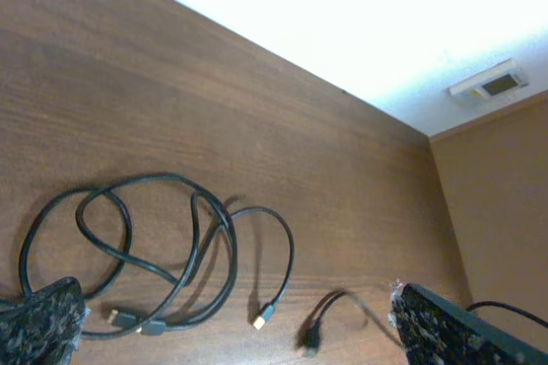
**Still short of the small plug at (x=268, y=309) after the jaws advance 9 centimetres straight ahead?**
yes

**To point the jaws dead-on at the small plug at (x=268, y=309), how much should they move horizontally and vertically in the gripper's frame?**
1.0 inches right; 9.5 inches down

